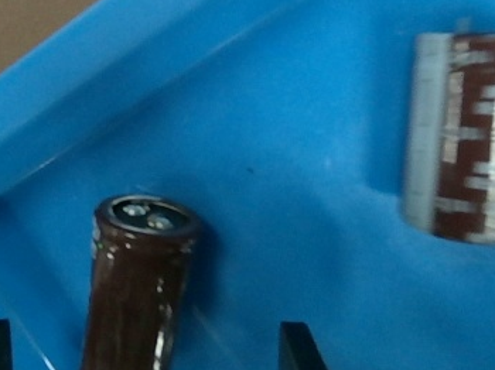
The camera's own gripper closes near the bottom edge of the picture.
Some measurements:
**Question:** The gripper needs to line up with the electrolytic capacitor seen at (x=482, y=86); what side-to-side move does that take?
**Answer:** 7.3 centimetres to the right

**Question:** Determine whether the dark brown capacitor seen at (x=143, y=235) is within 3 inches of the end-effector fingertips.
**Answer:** yes

